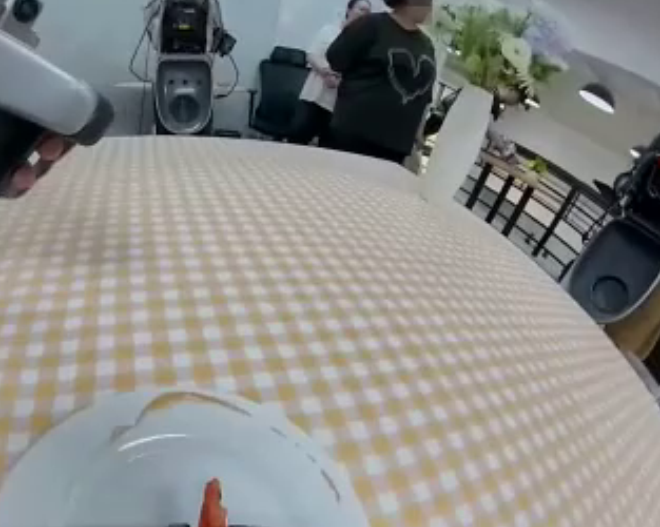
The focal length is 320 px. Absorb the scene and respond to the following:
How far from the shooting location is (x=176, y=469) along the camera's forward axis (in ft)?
0.322

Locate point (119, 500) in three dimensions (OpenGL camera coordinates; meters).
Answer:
(-0.074, -0.086, -0.077)

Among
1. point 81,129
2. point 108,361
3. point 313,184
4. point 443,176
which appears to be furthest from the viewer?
point 443,176

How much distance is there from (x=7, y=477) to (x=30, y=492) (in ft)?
0.043

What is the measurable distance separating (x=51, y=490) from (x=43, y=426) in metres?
0.036

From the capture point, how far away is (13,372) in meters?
0.102

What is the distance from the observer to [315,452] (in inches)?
5.10

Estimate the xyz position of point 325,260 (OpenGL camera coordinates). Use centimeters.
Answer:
(-0.4, 0.3, -30.2)

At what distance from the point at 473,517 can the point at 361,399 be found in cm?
9.0

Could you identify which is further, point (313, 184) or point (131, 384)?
point (313, 184)

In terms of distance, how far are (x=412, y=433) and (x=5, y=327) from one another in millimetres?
252

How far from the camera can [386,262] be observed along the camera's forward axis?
1.126 feet

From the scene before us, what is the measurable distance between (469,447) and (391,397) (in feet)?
0.193

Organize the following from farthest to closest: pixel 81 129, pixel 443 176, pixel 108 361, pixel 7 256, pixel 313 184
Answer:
pixel 443 176
pixel 313 184
pixel 7 256
pixel 108 361
pixel 81 129

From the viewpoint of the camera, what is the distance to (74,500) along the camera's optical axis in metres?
0.069

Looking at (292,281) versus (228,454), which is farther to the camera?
(292,281)

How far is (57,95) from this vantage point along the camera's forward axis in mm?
102

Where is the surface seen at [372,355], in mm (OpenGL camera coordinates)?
(30, -59, -214)

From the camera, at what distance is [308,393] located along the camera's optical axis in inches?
6.59

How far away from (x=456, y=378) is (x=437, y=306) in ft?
0.283

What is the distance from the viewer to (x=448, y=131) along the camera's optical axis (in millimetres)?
582

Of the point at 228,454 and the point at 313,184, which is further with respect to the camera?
the point at 313,184

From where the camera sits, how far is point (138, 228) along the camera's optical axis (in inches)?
9.96
